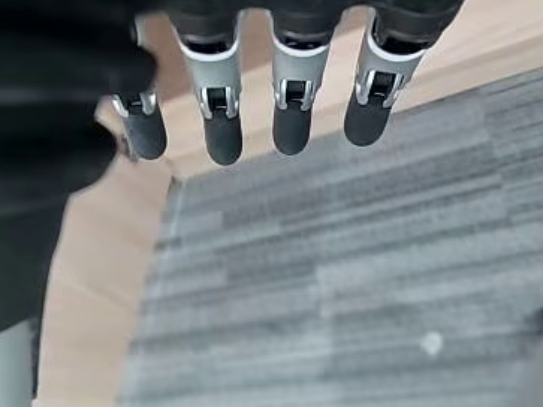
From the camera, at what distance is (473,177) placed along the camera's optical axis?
68.3 centimetres

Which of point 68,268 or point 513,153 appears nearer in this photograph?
point 68,268

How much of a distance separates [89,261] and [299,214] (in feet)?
1.053

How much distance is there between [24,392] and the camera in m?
0.067

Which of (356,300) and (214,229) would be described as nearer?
(356,300)

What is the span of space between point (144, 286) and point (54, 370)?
0.689 feet

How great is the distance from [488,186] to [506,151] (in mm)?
53

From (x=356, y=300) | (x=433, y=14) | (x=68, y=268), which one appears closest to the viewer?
(x=433, y=14)

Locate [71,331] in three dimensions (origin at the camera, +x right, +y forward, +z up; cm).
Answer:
(-25.9, 56.9, -16.5)

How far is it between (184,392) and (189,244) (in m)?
0.238

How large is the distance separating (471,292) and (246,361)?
310 millimetres

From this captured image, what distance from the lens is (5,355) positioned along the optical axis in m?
0.059

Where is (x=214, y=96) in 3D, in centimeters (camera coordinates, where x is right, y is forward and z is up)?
(-1.7, 14.4, 3.2)

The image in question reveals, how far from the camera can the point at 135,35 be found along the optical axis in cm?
6.6

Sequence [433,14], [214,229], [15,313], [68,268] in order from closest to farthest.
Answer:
[15,313], [433,14], [68,268], [214,229]

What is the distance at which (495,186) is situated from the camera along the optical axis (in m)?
0.671

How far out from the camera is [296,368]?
25.26 inches

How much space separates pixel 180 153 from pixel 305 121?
0.613 metres

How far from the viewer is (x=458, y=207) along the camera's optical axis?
2.204 ft

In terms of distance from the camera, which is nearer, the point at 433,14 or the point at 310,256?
the point at 433,14

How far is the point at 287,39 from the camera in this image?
132mm

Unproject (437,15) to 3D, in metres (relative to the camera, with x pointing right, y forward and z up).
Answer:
(0.030, 0.098, 0.035)

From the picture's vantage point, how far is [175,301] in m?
0.737
